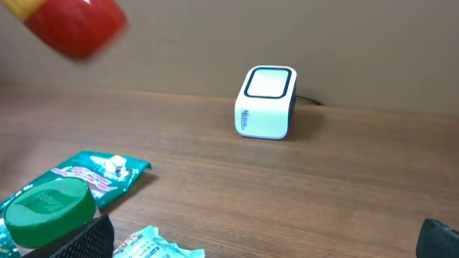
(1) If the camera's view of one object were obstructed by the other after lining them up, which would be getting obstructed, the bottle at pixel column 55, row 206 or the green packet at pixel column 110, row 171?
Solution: the green packet
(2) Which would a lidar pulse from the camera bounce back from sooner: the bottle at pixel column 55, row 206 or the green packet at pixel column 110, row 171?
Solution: the bottle
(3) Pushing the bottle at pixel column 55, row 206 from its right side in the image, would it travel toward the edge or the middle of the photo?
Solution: the edge
